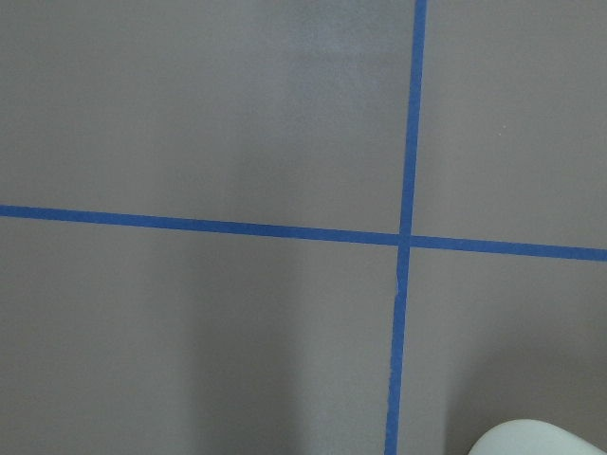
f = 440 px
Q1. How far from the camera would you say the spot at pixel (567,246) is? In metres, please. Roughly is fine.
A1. 0.37 metres

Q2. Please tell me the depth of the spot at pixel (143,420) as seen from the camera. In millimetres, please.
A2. 372 millimetres

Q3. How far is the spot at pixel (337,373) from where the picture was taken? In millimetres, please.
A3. 368 millimetres

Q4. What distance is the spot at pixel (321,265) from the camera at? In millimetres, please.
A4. 374 millimetres

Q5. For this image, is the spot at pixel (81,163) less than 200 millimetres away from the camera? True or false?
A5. false

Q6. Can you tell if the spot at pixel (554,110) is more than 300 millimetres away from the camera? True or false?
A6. true

